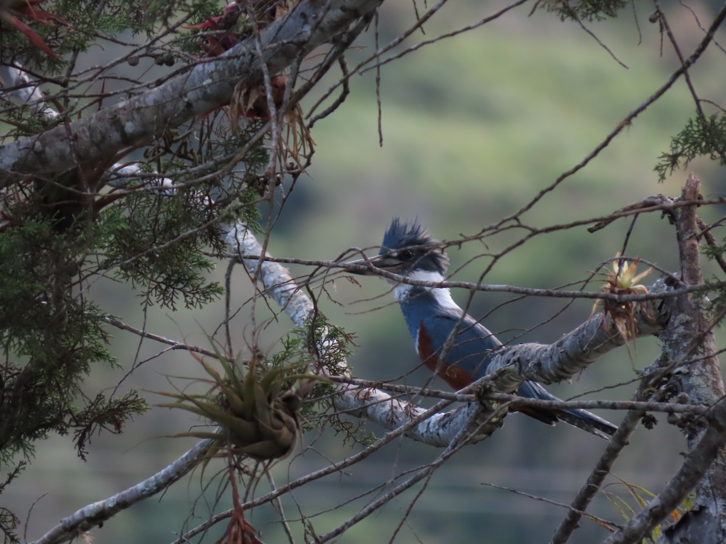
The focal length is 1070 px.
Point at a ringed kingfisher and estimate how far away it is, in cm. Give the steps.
Pixel: (451, 318)
Edges: (381, 246), (603, 437)
Size in pixels = √((603 - 381)² + (437 - 246)²) = 293 px
True size ≈ 33.0 cm
Depth = focal length · true size / size in pixels = 1070 · 33.0 / 293 = 120.5 cm
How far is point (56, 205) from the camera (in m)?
0.721
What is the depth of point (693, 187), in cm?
78.1
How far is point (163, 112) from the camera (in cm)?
70.5
